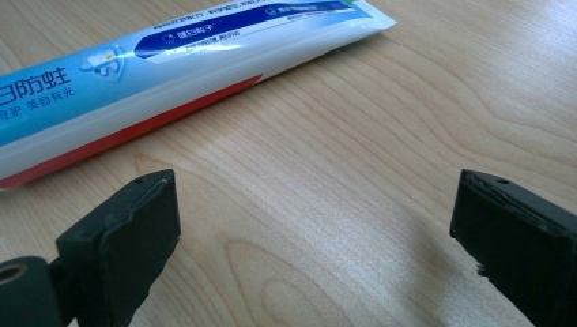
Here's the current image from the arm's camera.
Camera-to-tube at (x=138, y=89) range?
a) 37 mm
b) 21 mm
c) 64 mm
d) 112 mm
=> d
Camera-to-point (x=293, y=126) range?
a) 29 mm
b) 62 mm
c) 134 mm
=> c
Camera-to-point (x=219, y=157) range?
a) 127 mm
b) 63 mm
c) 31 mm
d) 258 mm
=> a
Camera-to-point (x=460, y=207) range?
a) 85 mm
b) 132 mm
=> a
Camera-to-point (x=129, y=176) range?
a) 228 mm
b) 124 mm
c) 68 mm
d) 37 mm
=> b
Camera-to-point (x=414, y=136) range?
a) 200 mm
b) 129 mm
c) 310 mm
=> b
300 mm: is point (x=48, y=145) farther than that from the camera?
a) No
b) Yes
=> a
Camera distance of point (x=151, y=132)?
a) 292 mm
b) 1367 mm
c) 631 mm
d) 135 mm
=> d
